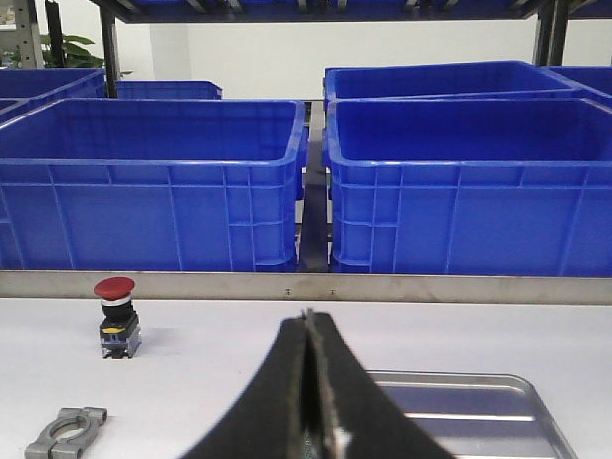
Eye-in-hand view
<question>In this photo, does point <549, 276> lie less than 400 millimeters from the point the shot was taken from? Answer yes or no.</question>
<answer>No.</answer>
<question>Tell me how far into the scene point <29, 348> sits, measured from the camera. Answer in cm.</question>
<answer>It's 51.4 centimeters away.</answer>
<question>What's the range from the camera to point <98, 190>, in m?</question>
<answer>Maybe 0.572 meters.</answer>
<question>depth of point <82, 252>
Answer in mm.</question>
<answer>It's 614 millimeters away.</answer>
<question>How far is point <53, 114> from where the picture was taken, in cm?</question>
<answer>The camera is 80.4 centimeters from point <53, 114>.</answer>
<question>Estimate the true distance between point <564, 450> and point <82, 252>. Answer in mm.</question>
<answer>Roughly 546 millimeters.</answer>
